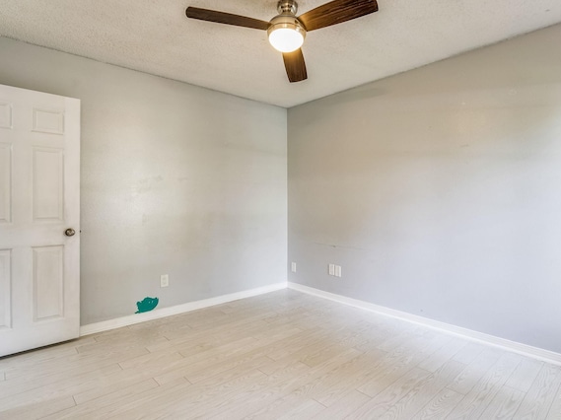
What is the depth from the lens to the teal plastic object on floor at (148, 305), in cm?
306.0
